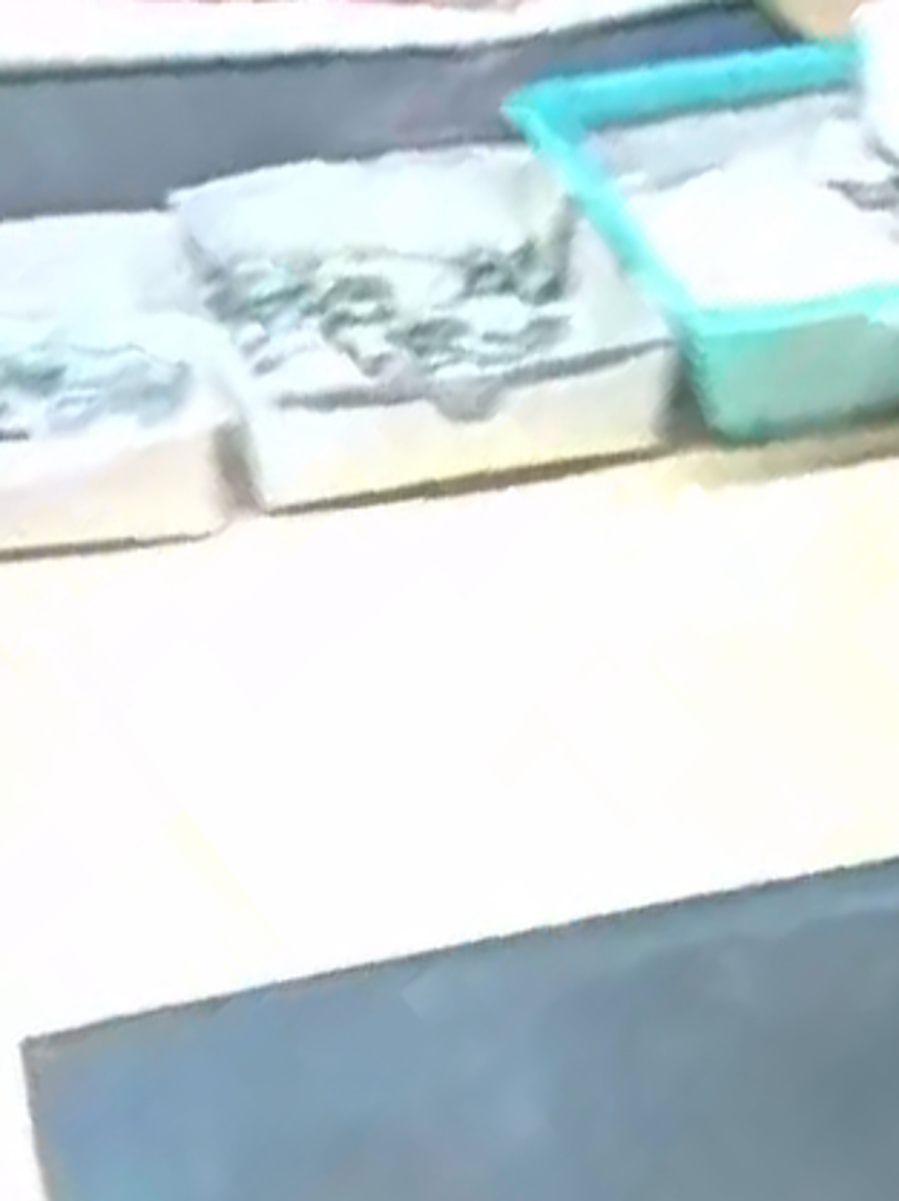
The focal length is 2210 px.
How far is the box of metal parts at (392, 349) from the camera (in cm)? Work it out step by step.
Edges: (222, 380), (654, 310)
True span ≈ 14.3 cm
Span in pixels = sqrt((654 - 222)^2 + (380 - 310)^2) = 438 px
Depth = focal length * true span / span in pixels = 2210 * 14.3 / 438 = 72.2 cm
